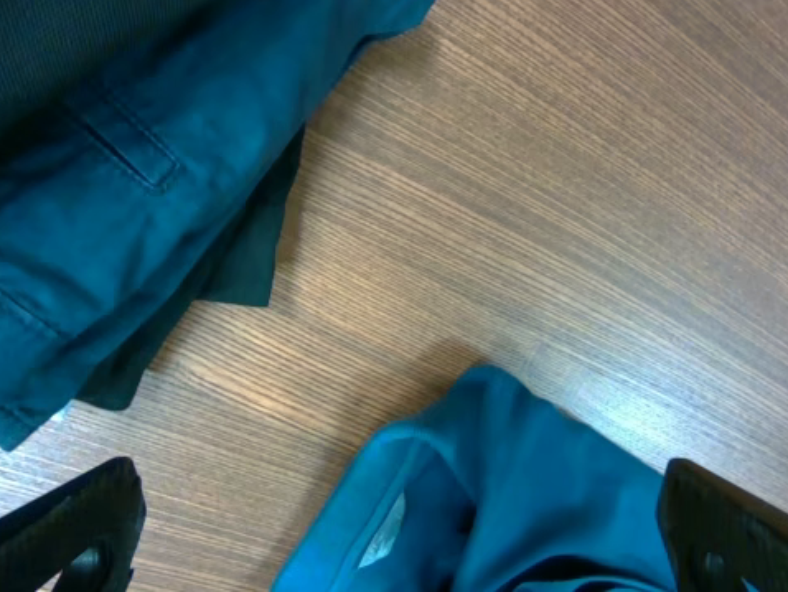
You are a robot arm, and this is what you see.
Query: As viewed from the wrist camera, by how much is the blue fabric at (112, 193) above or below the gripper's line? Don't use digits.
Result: Twenty-seven millimetres up.
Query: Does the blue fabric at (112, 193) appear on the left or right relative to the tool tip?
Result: Left.
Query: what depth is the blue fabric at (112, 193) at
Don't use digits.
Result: One hundred sixty-eight millimetres.
